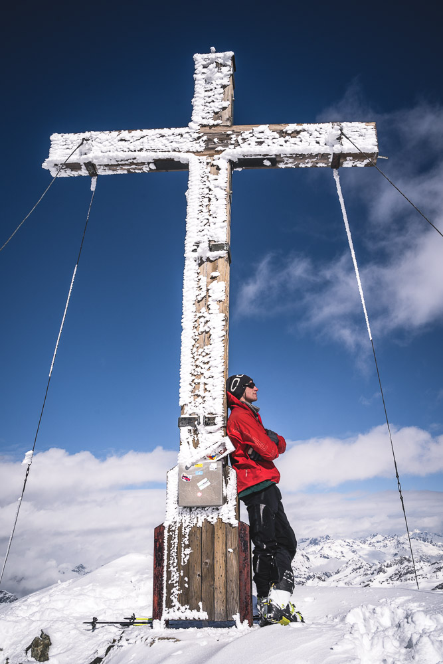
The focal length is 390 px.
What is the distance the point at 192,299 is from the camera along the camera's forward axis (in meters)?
3.75

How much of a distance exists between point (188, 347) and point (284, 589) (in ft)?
6.81

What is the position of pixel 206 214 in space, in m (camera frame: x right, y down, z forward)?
(-0.15, -1.21, 4.02)

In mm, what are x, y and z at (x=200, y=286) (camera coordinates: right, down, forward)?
(-198, -438, 3783)

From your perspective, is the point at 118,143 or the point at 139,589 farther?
the point at 139,589

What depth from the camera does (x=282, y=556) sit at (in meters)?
3.18

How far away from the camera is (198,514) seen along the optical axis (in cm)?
313

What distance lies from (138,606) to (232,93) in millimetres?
6155

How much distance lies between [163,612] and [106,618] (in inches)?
69.3

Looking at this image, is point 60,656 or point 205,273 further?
point 205,273

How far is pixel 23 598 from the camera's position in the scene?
5297 mm

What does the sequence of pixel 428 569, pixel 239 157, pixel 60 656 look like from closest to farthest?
pixel 60 656 → pixel 239 157 → pixel 428 569

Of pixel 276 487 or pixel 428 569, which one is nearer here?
pixel 276 487

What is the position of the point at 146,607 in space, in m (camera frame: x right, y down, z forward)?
(-0.89, 3.27, 4.66)

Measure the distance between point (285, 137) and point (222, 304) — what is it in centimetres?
212

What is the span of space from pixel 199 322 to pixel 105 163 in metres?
2.29

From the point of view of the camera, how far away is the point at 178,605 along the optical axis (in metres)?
2.90

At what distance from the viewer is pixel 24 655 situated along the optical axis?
2.76m

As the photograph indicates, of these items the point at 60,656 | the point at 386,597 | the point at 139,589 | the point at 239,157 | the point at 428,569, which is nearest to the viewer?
the point at 60,656

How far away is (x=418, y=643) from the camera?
5.97 feet

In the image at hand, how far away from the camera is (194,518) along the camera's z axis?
10.2 feet

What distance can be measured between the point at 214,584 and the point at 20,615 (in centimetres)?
296

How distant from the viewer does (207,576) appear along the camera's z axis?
9.65 feet
